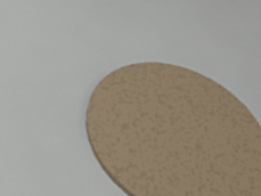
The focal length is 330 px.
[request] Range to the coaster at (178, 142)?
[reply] 6.8in
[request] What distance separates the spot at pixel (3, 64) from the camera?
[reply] 7.1in
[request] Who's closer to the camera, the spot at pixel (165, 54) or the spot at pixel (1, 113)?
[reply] the spot at pixel (1, 113)
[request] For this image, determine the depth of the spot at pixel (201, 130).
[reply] 7.2in
